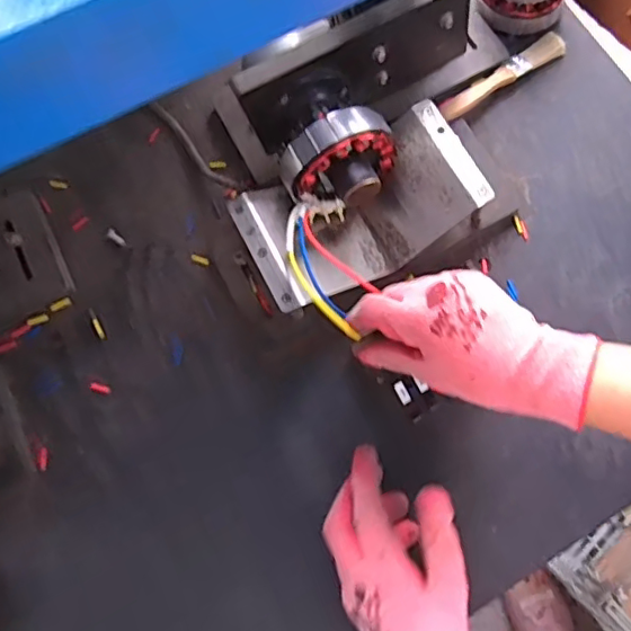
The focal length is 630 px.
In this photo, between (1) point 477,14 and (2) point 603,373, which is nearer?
(2) point 603,373

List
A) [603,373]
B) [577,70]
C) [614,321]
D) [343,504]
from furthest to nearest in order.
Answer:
1. [577,70]
2. [614,321]
3. [343,504]
4. [603,373]

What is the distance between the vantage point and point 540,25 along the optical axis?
0.530 m

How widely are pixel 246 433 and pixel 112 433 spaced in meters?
0.104

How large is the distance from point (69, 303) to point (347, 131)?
27.4 centimetres

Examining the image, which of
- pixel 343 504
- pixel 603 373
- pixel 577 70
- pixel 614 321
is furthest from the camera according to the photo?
pixel 577 70

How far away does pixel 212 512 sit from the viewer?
19.38 inches

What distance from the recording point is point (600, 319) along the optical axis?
48.4 centimetres

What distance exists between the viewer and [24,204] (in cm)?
57.8

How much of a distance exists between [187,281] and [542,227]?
0.299 metres

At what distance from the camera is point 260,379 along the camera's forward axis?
509 millimetres

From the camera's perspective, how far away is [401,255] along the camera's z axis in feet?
1.623

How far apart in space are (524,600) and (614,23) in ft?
3.579

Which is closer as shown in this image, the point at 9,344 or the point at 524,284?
the point at 524,284

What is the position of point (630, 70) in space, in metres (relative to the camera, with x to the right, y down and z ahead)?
(0.502, -0.389, 0.901)

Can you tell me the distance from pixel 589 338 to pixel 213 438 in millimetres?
286

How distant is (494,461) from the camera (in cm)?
47.6

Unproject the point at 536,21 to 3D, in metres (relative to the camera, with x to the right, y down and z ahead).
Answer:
(0.204, -0.270, 0.528)

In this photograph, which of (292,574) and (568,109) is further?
(568,109)

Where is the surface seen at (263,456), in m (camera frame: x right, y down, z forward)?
(-0.034, 0.101, 0.496)

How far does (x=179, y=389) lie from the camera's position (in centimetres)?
52.2

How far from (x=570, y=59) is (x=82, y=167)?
456mm

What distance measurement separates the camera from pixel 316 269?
0.468 meters
